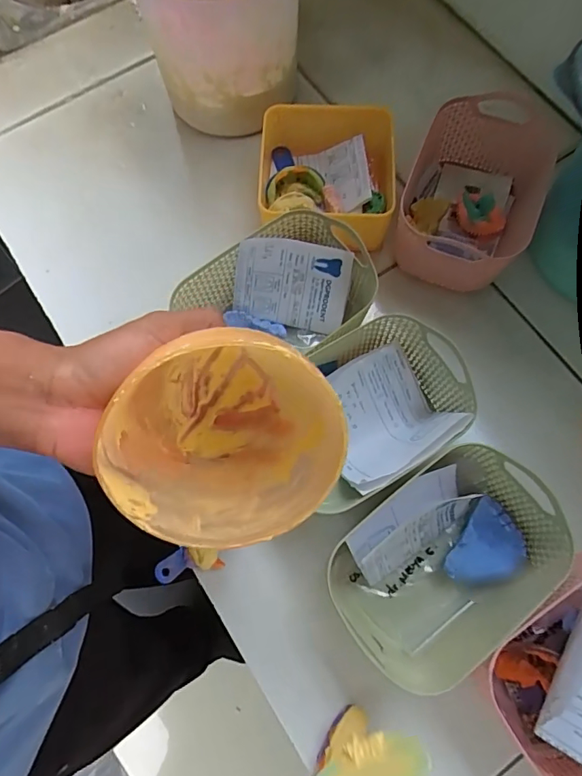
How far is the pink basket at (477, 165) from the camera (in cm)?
47.7
